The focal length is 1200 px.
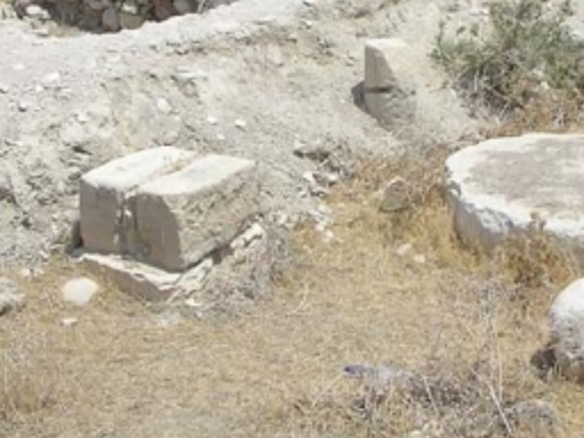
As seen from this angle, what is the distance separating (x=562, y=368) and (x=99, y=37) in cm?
406

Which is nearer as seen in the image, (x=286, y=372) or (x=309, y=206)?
(x=286, y=372)

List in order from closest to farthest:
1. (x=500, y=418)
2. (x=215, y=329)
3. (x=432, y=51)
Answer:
1. (x=500, y=418)
2. (x=215, y=329)
3. (x=432, y=51)

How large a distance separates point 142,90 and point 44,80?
1.83 feet

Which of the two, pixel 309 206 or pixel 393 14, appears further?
pixel 393 14

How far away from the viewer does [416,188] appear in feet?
21.4

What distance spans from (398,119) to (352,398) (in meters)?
3.17

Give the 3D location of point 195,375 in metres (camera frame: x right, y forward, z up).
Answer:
(-0.40, 5.12, -0.65)

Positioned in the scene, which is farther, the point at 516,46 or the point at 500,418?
the point at 516,46

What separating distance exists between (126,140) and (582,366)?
9.94 ft

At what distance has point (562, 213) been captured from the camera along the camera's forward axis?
18.9 ft

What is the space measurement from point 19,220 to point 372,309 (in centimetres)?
187

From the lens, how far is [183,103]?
7041mm

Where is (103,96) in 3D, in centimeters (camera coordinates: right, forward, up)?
(-106, 676, 69)

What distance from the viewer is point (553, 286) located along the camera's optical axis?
18.0ft

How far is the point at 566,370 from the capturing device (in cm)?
473

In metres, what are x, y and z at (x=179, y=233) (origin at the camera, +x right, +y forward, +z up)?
(-0.53, 5.65, -0.07)

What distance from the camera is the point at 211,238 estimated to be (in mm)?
5839

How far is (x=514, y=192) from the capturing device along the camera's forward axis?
6.05 metres

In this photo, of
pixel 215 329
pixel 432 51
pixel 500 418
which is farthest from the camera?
pixel 432 51

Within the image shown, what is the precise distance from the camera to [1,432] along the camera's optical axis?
466cm

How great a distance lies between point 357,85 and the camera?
7754mm

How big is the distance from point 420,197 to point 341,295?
0.94 m
